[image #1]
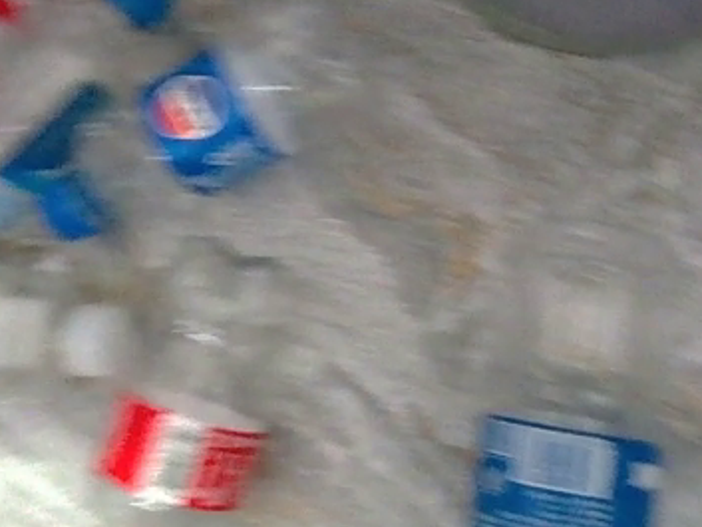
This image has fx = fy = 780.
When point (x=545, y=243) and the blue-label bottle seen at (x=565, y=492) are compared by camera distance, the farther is point (x=545, y=243).
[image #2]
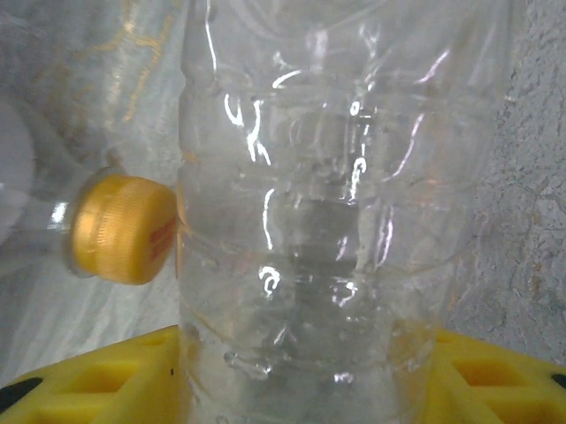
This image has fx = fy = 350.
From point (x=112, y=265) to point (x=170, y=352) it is 2.9 centimetres.
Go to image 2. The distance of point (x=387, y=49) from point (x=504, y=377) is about 10.5 centimetres.
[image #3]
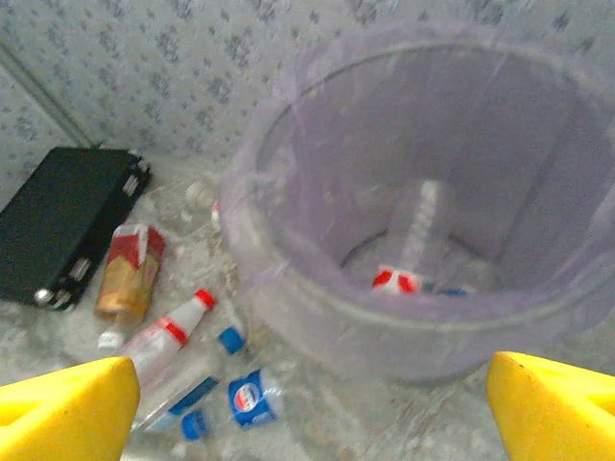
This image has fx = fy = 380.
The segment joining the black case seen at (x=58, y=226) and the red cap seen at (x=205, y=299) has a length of 29.3 centimetres.
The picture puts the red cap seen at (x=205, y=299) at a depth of 52.0 centimetres.
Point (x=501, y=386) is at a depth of 8.8 centimetres.
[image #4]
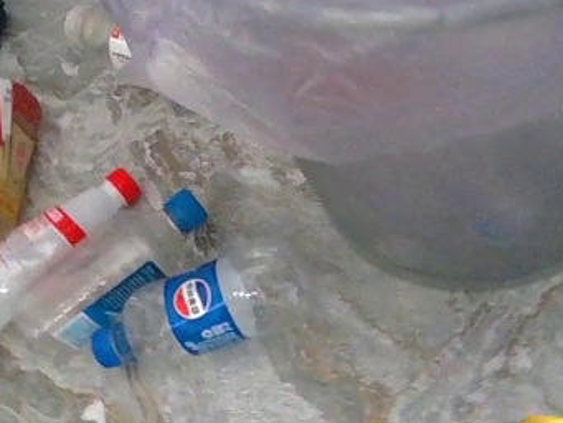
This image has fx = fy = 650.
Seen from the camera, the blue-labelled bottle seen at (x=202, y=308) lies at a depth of 41.4 centimetres.
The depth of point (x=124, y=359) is 45.0 centimetres.
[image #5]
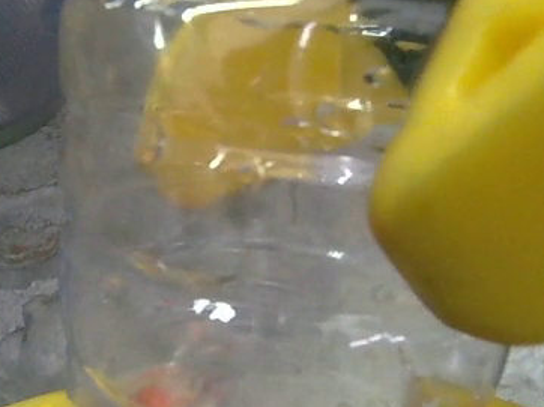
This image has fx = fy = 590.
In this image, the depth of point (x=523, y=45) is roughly 3.6 centimetres.
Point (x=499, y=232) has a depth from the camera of 3.7 centimetres.
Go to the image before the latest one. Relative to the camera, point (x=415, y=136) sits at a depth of 22.2 centimetres.
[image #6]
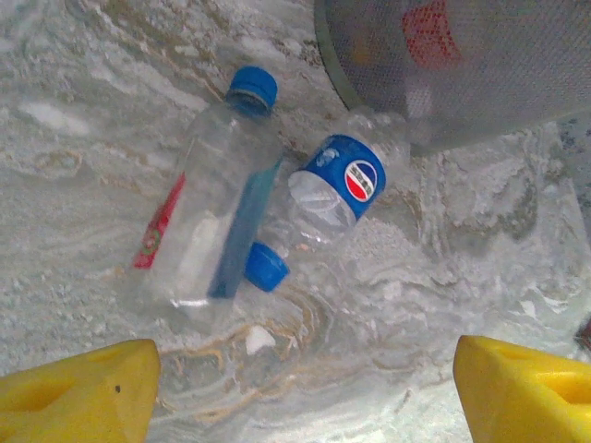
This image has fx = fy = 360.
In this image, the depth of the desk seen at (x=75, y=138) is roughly 20.3 centimetres.
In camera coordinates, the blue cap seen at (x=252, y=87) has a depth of 22.7 centimetres.
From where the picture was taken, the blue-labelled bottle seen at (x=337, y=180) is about 23.1 centimetres away.
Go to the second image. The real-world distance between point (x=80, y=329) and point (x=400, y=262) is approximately 12.2 centimetres.
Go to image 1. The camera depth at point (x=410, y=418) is 33.3 centimetres.
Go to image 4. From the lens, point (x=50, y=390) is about 47.5 centimetres away.
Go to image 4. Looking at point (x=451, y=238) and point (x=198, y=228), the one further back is point (x=198, y=228).
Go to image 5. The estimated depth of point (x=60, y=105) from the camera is 42.0 centimetres.
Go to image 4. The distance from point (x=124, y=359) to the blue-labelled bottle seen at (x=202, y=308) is 8.3 centimetres.
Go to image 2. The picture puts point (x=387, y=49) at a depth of 12.1 centimetres.
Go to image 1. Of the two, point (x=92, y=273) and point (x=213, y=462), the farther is point (x=92, y=273).
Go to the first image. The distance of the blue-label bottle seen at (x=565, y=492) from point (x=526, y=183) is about 13.7 centimetres.
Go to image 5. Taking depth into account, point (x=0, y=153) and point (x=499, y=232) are 40.0 centimetres apart.
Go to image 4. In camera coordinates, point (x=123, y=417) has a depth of 45.2 centimetres.
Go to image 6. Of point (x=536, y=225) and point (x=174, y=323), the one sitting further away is point (x=536, y=225).
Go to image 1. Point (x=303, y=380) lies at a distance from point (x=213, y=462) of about 6.4 centimetres.
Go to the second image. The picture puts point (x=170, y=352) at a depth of 7.4 centimetres.
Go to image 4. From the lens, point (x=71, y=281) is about 46.0 centimetres away.
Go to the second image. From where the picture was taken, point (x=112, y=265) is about 8.8 centimetres away.
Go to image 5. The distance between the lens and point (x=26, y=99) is 37.6 centimetres.
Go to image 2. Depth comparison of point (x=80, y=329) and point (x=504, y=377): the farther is point (x=80, y=329).
